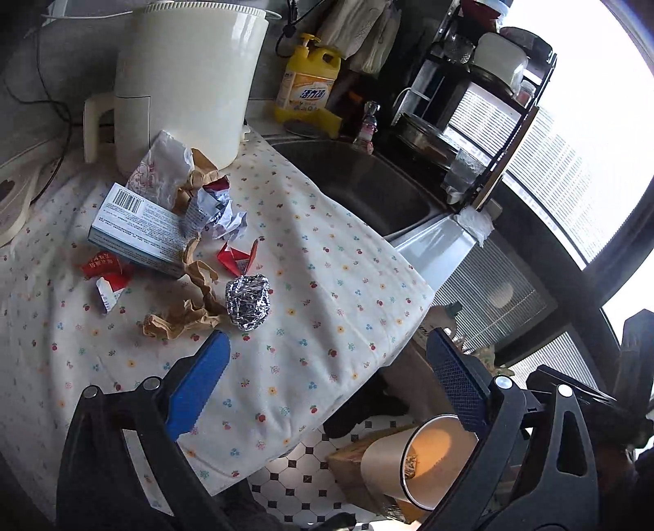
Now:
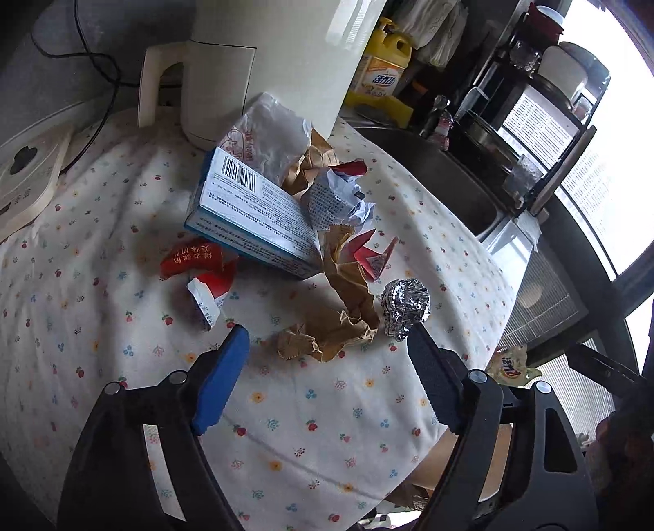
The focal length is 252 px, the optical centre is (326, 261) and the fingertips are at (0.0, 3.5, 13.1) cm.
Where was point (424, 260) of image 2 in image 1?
[298, 259]
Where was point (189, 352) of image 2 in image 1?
[95, 329]
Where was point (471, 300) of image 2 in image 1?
[354, 296]
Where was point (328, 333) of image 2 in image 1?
[181, 318]
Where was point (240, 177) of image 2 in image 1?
[127, 204]
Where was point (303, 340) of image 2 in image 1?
[155, 320]
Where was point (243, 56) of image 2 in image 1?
[147, 104]
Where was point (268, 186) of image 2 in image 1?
[151, 207]
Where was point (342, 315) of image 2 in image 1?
[186, 303]
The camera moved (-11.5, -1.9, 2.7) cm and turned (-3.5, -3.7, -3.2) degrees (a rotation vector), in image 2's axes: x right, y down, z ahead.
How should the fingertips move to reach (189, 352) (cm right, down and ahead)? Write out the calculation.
Match in image 1: (95, 329)
Lens distortion: too large to triangulate
Depth by eye ~ 13.9 cm
Right of the camera ~ -9.0 cm
Down from the camera ~ 6.0 cm
Offset = (right, down, depth) - fingertips = (-9.0, 6.0, 13.9) - (0.0, 3.5, 13.1) = (-9.0, 2.5, 0.8) cm
Would the fingertips close on that exact spot? no
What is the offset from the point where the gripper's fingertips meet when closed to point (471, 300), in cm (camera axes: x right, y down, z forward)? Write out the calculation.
Match in image 1: (354, 296)
Lens distortion: too large to triangulate
Depth by eye ~ 24.4 cm
Right of the camera ~ 16.1 cm
Down from the camera ~ 4.3 cm
Offset = (right, down, depth) - fingertips = (16.1, 4.3, 24.4) - (0.0, 3.5, 13.1) = (16.1, 0.8, 11.3) cm
Would the fingertips close on that exact spot? no
